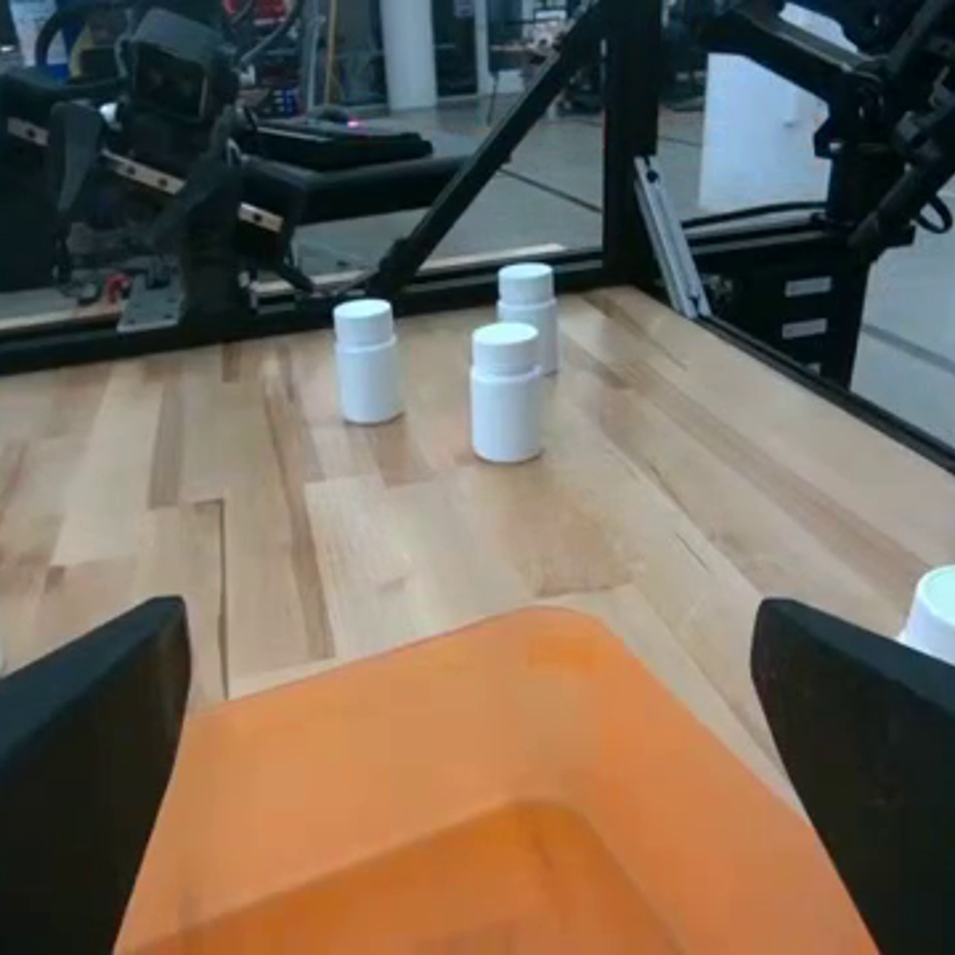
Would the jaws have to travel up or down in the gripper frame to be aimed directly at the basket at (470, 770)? Down.
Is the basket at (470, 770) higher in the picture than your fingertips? No.
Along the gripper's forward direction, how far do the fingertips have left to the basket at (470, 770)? 0.137 m.
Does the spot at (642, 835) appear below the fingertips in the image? Yes.
